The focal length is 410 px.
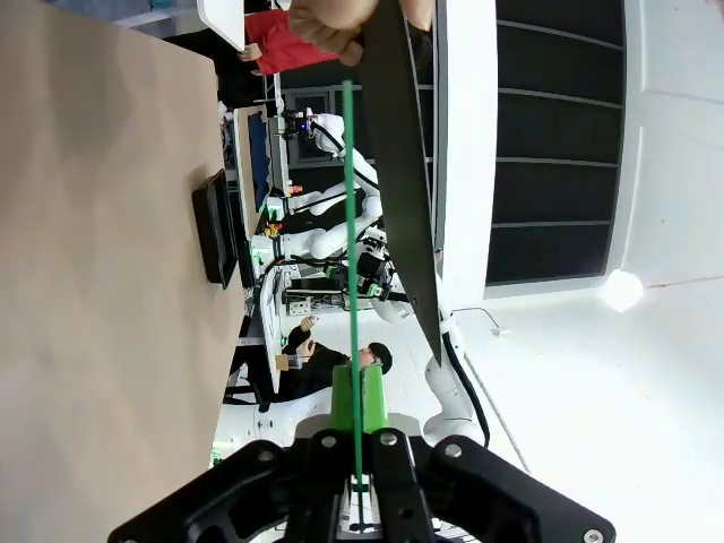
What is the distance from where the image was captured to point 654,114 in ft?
13.68

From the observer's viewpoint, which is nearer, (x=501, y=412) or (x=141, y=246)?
(x=141, y=246)

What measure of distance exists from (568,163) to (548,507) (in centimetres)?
581.0

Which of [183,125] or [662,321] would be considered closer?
[183,125]

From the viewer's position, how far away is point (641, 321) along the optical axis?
4.68 metres

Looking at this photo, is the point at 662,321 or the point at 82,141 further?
the point at 662,321

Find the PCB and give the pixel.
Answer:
(351, 227)

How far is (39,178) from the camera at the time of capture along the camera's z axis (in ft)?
0.72

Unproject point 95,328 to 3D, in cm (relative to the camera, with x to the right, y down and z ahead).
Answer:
(-22.7, 4.4, 29.8)

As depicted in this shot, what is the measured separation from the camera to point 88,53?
0.27 meters

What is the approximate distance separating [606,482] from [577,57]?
494.8 centimetres

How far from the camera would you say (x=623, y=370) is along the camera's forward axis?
3965 millimetres

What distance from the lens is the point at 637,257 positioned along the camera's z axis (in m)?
5.03

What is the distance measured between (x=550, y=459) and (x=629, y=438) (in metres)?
0.92

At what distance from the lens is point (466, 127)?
443.8cm

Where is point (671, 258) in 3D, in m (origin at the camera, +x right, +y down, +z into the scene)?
(4.129, -0.255, 4.355)

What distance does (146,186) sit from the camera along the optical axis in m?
0.43

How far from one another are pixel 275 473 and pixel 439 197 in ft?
16.27
